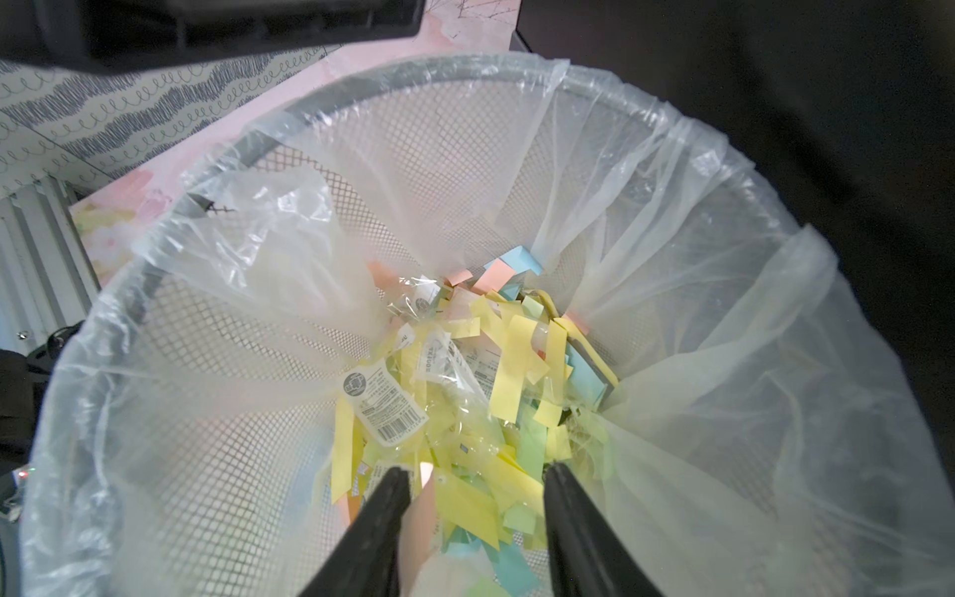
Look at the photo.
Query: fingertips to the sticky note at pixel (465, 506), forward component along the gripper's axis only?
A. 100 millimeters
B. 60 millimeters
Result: B.
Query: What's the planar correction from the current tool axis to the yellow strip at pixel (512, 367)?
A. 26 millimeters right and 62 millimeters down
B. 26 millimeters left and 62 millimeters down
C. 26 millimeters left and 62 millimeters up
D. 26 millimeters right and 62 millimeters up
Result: A.
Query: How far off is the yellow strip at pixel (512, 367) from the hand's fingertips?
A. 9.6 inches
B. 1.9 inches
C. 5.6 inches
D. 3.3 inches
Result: C.
